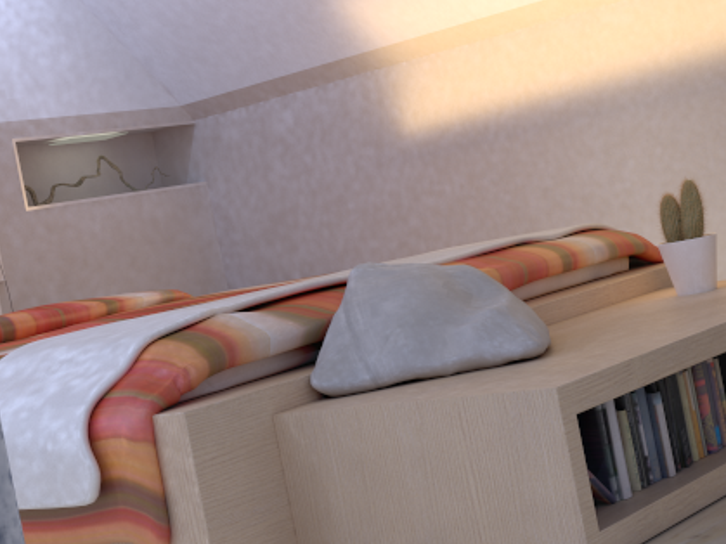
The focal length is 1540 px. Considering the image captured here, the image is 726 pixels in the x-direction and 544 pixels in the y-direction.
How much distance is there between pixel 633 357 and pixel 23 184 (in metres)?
4.08

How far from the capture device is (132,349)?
2.93 meters

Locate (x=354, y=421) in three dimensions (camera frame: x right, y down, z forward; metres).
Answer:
(-0.01, 0.27, 2.76)

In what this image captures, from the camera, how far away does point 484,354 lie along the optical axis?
9.57 feet

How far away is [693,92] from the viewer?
17.7 ft

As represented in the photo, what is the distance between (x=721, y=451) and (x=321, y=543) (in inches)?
31.3

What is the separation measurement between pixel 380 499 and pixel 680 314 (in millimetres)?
872

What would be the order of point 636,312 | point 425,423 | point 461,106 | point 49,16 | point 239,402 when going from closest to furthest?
point 425,423
point 239,402
point 636,312
point 461,106
point 49,16

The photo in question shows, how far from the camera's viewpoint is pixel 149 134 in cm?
721

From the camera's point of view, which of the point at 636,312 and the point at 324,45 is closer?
the point at 636,312

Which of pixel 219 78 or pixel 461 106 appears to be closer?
pixel 461 106

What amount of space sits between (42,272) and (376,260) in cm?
137

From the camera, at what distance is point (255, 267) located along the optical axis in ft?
22.7

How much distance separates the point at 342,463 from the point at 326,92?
386 cm

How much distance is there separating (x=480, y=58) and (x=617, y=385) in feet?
11.5

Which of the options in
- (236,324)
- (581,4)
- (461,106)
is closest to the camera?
(236,324)

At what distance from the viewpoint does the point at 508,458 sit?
2.55 meters

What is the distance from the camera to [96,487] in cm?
280

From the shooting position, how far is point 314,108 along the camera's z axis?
21.5 feet

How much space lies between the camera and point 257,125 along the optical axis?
6781 mm

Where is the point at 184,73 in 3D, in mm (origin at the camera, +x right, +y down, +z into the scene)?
(-785, -875, 6766)

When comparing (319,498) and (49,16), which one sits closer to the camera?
(319,498)

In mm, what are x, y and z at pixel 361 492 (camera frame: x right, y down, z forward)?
(-3, 396, 2773)
